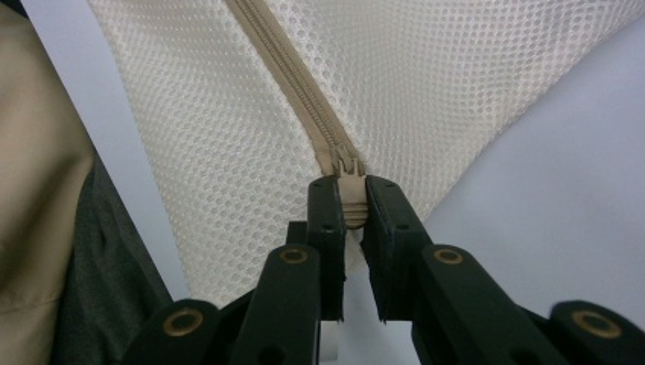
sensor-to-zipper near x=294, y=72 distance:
11 cm.
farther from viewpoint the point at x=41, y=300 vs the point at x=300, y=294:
The point at x=41, y=300.
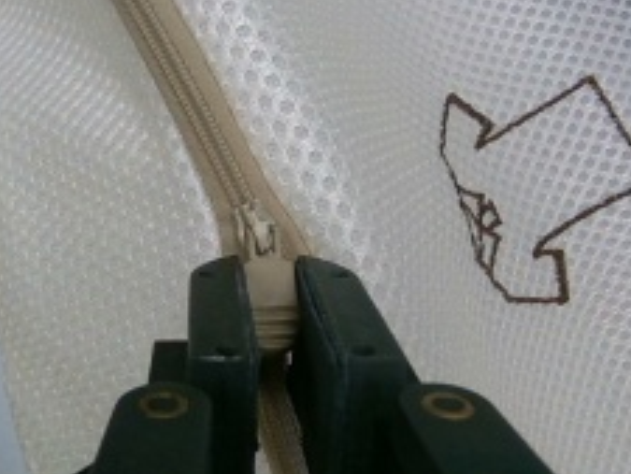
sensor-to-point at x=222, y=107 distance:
10 cm.
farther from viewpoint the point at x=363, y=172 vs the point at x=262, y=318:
The point at x=363, y=172.
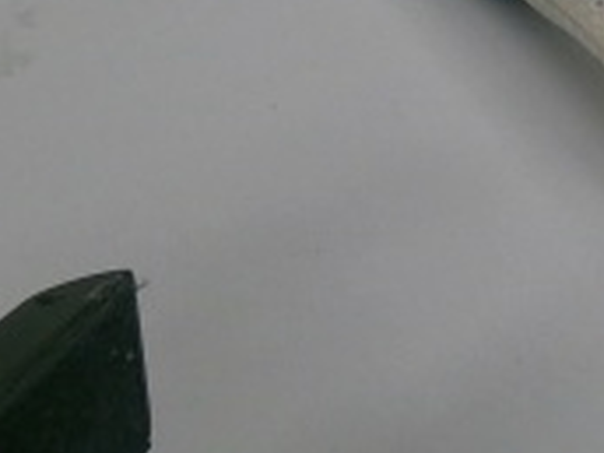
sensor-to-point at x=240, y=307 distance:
18 cm.
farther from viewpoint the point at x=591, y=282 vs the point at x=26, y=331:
The point at x=591, y=282.
